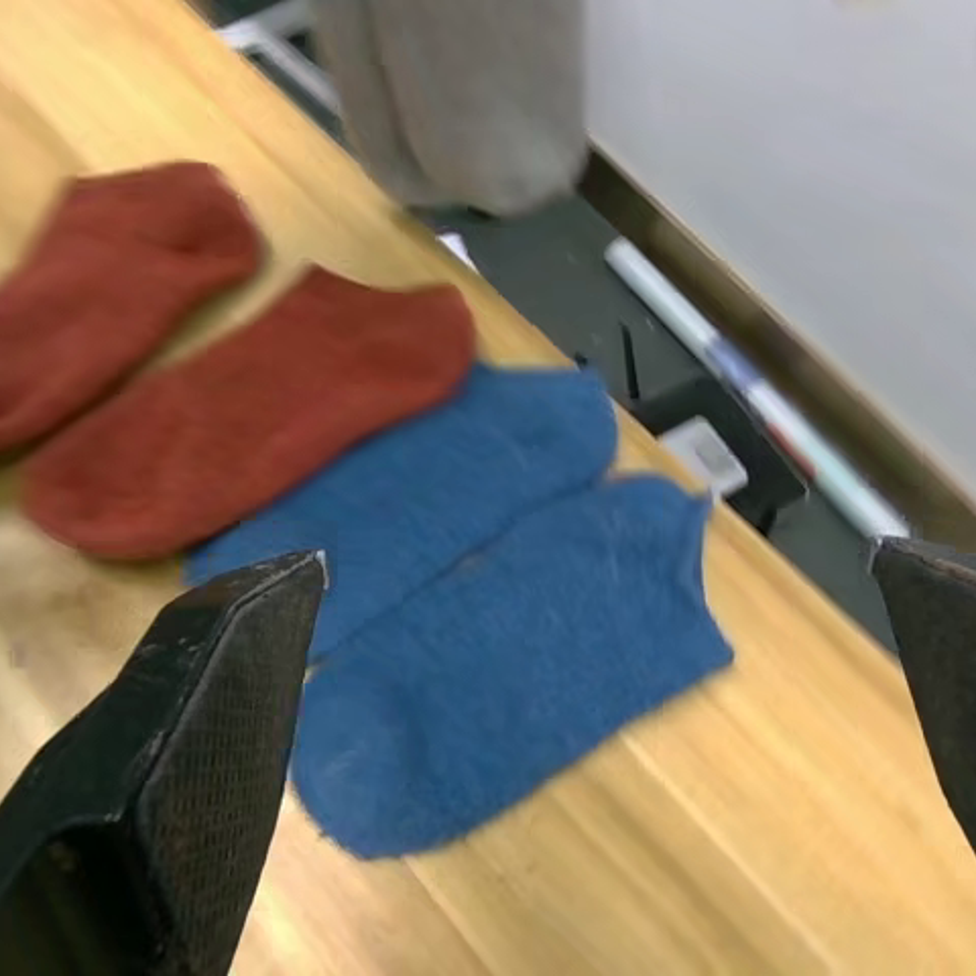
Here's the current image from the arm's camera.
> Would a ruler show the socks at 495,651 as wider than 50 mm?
Yes
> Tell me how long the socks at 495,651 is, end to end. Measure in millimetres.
Around 163 mm
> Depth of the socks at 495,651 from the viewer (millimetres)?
Around 272 mm
